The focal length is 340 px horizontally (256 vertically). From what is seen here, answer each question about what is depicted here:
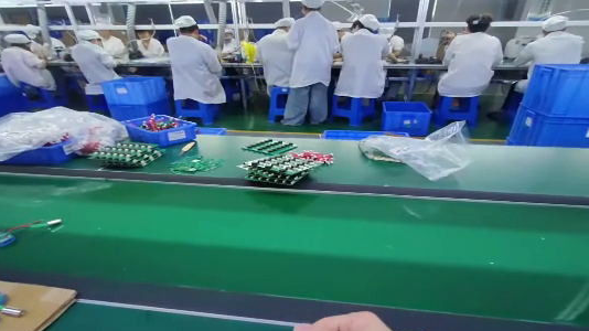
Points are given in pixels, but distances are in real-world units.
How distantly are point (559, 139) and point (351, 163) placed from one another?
5.470 feet

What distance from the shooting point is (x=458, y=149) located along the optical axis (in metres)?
0.743

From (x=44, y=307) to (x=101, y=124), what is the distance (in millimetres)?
731

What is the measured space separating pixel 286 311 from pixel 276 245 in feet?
0.524

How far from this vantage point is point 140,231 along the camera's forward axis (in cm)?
56.9

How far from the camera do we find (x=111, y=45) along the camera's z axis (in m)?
4.864

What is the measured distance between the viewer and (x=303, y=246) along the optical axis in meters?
0.501

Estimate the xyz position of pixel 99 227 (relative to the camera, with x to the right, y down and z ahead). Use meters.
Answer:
(-0.325, 0.138, 0.580)

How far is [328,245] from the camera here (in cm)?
50.0

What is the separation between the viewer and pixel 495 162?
0.810m

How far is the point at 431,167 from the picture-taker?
744 mm

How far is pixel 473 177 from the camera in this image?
2.480 feet

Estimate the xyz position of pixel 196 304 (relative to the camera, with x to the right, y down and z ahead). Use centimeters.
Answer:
(-10.9, 20.4, 37.9)

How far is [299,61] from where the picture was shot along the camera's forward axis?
10.247 ft

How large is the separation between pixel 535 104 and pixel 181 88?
2.968 meters

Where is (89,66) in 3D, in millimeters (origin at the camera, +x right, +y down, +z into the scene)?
(-2265, -1433, 3925)

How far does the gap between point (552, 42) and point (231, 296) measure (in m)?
3.552
